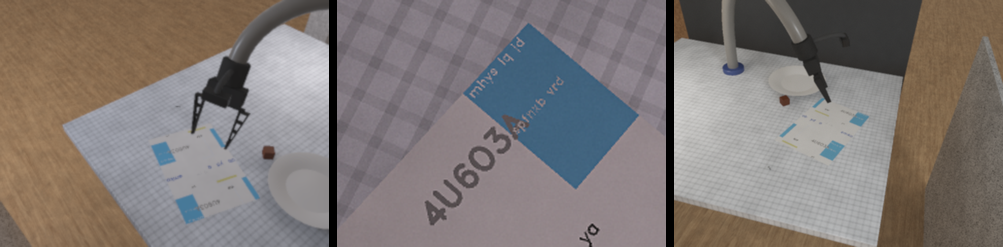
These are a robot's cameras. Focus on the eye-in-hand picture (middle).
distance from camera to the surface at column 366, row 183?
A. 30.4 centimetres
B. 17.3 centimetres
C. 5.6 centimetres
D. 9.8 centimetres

A

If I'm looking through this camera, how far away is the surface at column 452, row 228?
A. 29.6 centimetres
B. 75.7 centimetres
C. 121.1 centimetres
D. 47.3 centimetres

A

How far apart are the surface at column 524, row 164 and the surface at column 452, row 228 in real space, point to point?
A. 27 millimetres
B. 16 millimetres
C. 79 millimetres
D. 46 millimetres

D

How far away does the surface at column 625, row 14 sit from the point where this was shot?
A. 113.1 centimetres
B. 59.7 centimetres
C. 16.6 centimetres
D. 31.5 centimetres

D

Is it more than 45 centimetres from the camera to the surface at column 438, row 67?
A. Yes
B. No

B

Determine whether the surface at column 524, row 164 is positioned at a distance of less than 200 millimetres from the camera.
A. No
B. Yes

A

